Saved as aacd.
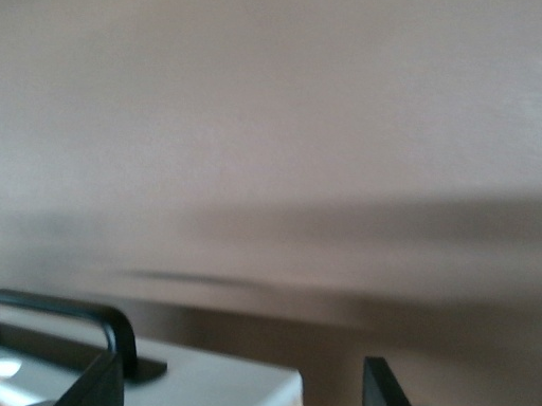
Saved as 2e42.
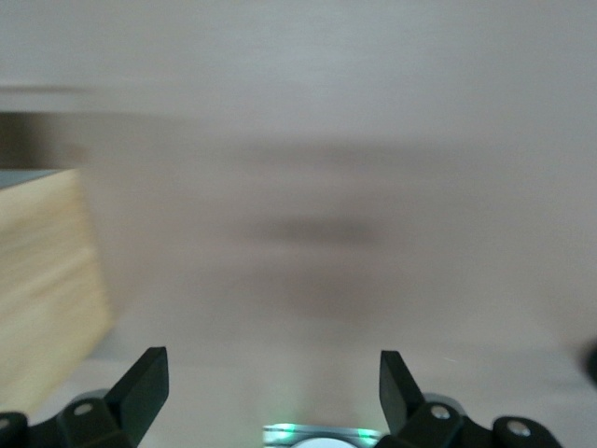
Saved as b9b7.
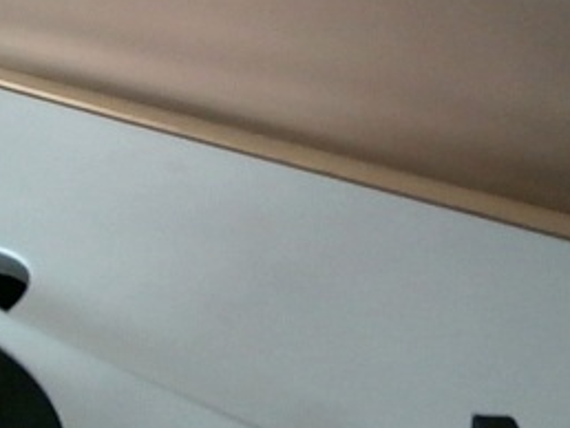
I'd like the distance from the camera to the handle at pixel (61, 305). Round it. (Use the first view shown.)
Maybe 28 cm.
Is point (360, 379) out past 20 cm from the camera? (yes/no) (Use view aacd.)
yes
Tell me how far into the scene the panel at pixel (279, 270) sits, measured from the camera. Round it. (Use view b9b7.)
That's 23 cm.
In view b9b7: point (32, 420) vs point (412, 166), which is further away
Point (412, 166).
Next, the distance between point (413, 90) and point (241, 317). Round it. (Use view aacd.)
About 23 cm apart.
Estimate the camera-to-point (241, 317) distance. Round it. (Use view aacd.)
36 cm, roughly.
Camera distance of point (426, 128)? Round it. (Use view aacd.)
Close to 26 cm.
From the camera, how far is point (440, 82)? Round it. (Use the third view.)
Around 25 cm.
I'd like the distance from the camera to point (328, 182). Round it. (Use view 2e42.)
Approximately 46 cm.
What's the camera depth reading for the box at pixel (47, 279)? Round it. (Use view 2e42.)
Looks like 43 cm.
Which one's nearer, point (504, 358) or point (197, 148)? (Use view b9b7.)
That's point (504, 358).
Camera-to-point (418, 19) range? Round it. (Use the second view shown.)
The camera is 39 cm from point (418, 19).
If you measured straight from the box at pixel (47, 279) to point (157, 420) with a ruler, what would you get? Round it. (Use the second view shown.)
I'd say 36 cm.
